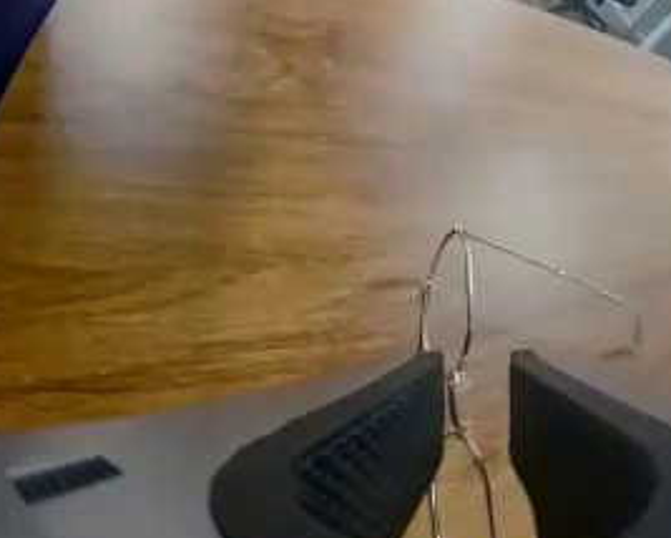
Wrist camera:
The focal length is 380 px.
Which is closer to the camera if you compare the surface at 355,56 and the surface at 536,3? Reply in plain English.
Answer:
The surface at 355,56 sits closer.
Find the wooden table. Give the pixel, then the depth in centimeters.
Answer:
290,184, 18.3 cm
